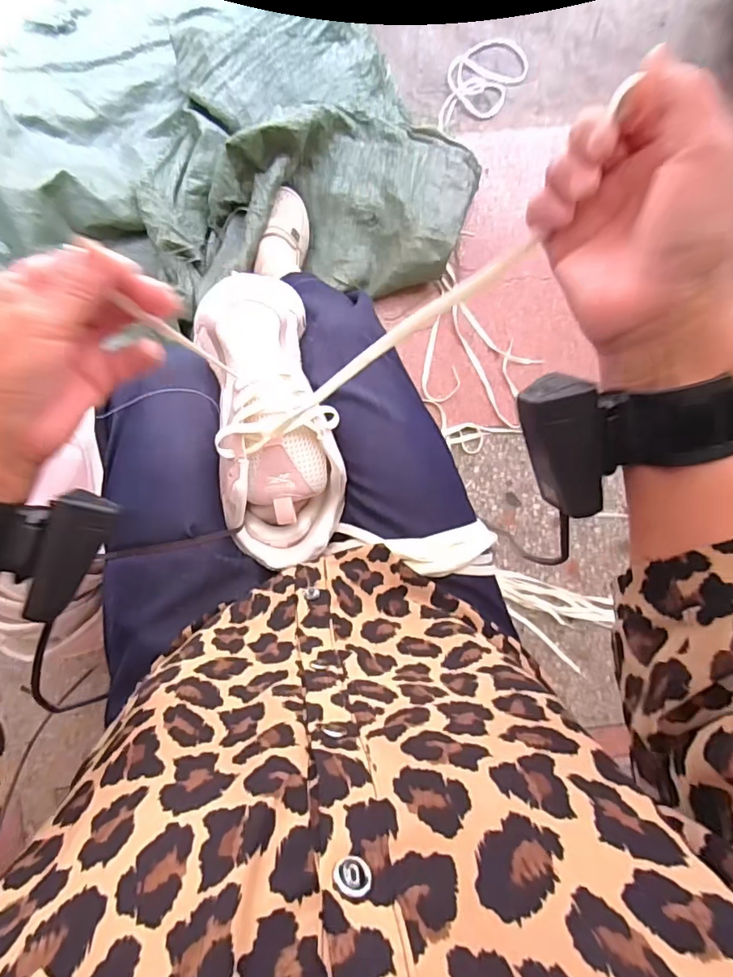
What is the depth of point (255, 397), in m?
0.416
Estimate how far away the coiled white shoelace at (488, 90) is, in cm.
89.5
